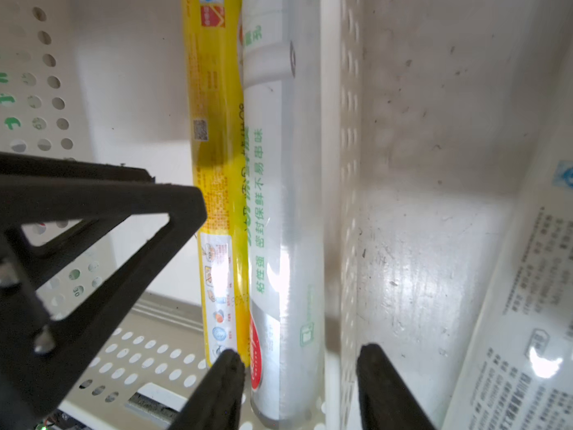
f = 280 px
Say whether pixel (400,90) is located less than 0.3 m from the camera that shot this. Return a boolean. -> True
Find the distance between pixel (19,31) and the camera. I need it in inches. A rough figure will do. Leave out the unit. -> 8
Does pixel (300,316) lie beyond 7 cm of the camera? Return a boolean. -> True
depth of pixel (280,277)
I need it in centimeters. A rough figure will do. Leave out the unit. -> 15
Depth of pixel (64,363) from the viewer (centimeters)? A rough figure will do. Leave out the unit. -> 9
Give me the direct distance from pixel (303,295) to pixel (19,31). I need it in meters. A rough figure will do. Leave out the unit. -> 0.26
